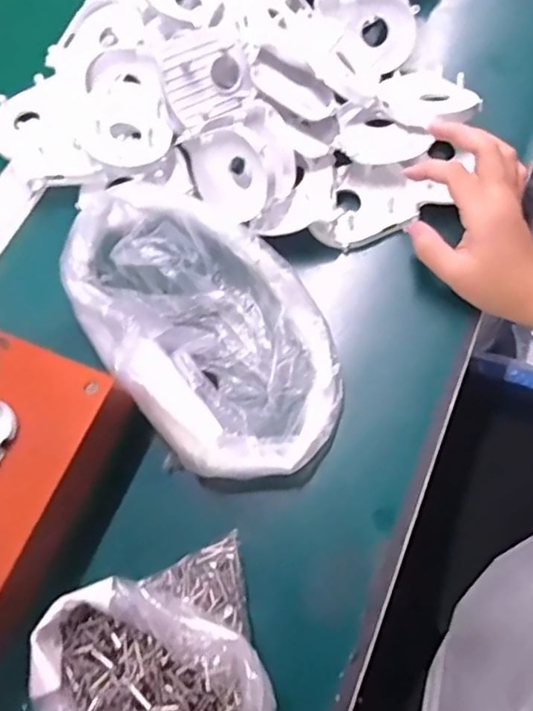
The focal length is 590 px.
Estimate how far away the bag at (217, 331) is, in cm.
40.1
